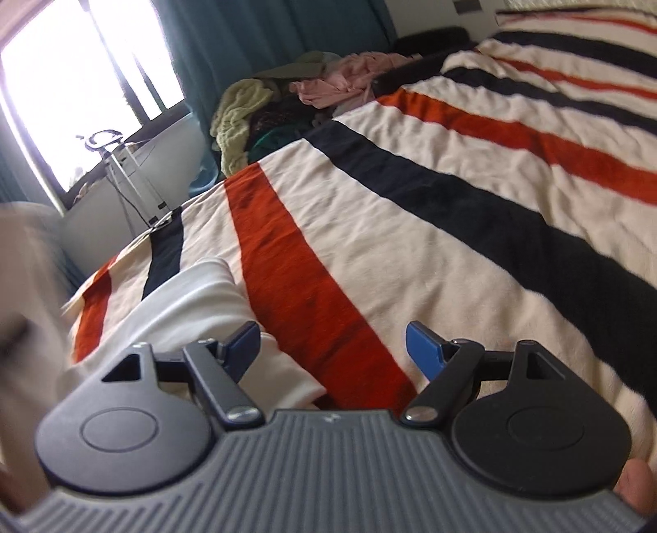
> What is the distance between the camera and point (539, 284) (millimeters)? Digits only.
197
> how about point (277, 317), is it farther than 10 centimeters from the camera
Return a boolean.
true
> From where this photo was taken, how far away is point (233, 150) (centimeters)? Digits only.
123.5
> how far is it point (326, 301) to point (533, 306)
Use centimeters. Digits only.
17.7
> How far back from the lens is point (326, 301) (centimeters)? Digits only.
27.9
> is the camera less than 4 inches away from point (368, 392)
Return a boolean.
false
